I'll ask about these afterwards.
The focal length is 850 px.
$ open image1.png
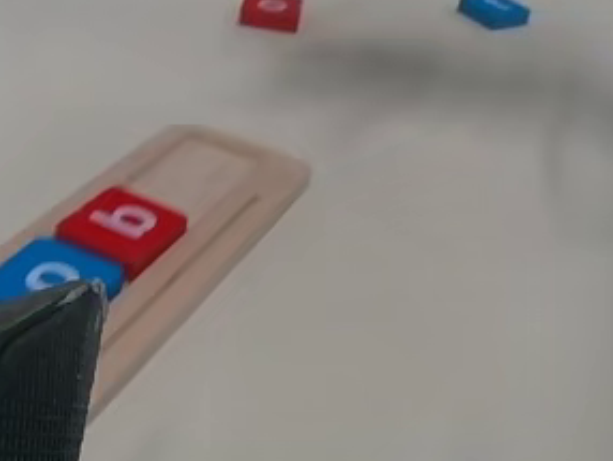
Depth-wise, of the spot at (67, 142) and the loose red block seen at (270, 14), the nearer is the spot at (67, 142).
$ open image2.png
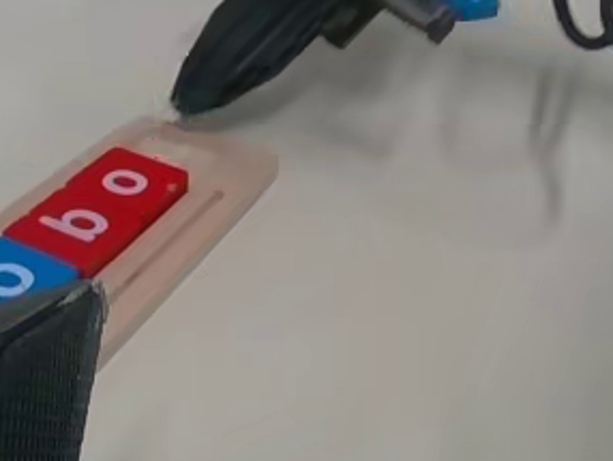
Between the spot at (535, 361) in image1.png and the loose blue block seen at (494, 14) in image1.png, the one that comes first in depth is the spot at (535, 361) in image1.png.
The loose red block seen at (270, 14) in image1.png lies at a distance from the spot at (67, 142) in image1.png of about 14 centimeters.
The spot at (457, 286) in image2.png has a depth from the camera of 26 centimeters.
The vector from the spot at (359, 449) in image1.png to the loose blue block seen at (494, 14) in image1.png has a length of 30 centimeters.
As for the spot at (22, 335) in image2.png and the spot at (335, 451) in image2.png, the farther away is the spot at (335, 451) in image2.png.
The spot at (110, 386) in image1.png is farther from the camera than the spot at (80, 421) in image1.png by 11 centimeters.
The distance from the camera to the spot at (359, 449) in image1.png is 20 centimeters.
